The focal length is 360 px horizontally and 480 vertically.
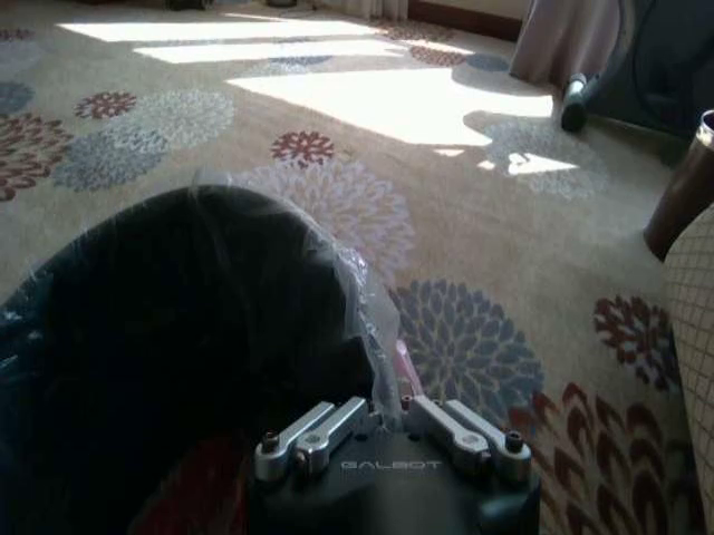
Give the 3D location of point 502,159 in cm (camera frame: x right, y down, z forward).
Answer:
(48.3, -29.7, 125.1)

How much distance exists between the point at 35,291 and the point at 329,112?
1332 millimetres

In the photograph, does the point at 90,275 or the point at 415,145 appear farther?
the point at 415,145

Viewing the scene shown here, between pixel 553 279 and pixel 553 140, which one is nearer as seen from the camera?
pixel 553 279

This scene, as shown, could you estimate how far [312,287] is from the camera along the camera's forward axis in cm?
20.3

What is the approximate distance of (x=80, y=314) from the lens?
201 millimetres

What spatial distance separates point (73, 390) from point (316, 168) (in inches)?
39.48

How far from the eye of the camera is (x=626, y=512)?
56.2 centimetres

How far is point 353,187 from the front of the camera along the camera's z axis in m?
1.096

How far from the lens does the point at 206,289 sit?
22.0 cm

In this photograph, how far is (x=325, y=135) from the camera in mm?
1298

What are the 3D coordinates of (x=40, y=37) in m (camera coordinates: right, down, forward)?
(-1.612, -0.894, 1.818)

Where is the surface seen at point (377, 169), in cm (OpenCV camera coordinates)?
(5.0, -25.2, 116.6)

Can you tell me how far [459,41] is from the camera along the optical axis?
7.071 feet

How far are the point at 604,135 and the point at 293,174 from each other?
1.212 metres

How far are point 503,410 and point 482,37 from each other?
6.934ft

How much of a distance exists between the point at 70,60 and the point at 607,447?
223.9 cm

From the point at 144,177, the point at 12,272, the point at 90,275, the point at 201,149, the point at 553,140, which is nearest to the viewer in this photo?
the point at 90,275

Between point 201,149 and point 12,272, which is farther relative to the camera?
point 201,149

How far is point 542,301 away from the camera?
0.836 metres

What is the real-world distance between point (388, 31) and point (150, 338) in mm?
2326

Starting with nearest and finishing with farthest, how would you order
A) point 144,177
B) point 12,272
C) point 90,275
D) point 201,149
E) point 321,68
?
point 90,275 → point 12,272 → point 144,177 → point 201,149 → point 321,68

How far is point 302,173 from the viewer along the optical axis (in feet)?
3.711
